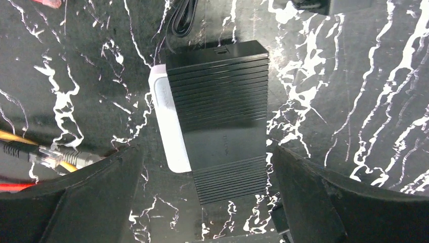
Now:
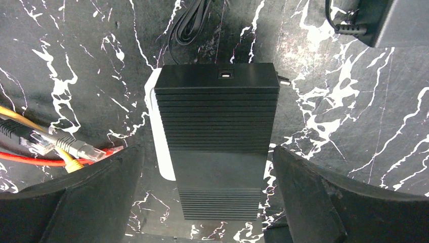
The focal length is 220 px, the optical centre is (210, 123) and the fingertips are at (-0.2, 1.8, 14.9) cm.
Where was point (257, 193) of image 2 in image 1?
[262, 160]
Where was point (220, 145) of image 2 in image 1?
[227, 116]
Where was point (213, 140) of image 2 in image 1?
[220, 113]
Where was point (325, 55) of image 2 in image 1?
[292, 32]
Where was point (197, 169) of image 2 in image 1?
[208, 146]
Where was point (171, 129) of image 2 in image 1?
[183, 108]
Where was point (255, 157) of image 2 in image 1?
[257, 123]
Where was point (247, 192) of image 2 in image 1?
[254, 161]
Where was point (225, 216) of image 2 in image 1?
[237, 193]
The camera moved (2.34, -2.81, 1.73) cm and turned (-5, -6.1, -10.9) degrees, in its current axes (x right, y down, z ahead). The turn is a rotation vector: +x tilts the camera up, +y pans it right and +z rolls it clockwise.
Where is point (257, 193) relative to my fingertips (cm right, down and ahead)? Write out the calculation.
In image 1: (262, 160)
Lens distortion: small
Without the rotation = (262, 160) rotated by (5, 6.1, 10.9) degrees = (280, 153)
Disparity in y = 153 − 193 = -40 px
Pixels from centre = 153 − 123 = 30 px
Depth = (focal length × move down − pixels from centre × move ahead) / disparity = (220 × (-2.81) − 30 × 1.73) / (-40) = (-618.2 − 51.9) / (-40) = -670.1 / (-40) = 16.8 cm
Right of the camera = (x − centre x) × depth / focal length = (257 − 210) × 16.8 / 220 = 3.6 cm
Down from the camera = (y − centre y) × depth / focal length = (193 − 123) × 16.8 / 220 = 5.3 cm
Offset = (right, down, depth) − fingertips = (3.6, 5.3, 16.8) − (-0.2, 1.8, 14.9) = (3.8, 3.5, 1.9) cm
Would closing now pinch that exact spot? no
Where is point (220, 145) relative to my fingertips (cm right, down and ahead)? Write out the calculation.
In image 1: (227, 116)
Lens distortion: small
Without the rotation = (227, 116) rotated by (5, 6.1, 10.9) degrees = (254, 102)
Disparity in y = 102 − 145 = -43 px
Pixels from centre = 102 − 123 = -21 px
Depth = (focal length × move down − pixels from centre × move ahead) / disparity = (220 × (-2.81) − (-21) × 1.73) / (-43) = (-618.2 − (-36.33)) / (-43) = -581.87 / (-43) = 13.5 cm
Right of the camera = (x − centre x) × depth / focal length = (220 − 210) × 13.5 / 220 = 0.6 cm
Down from the camera = (y − centre y) × depth / focal length = (145 − 123) × 13.5 / 220 = 1.4 cm
Offset = (right, down, depth) − fingertips = (0.6, 1.4, 13.5) − (-0.2, 1.8, 14.9) = (0.8, -0.4, -1.4) cm
Would closing now pinch that exact spot? maybe
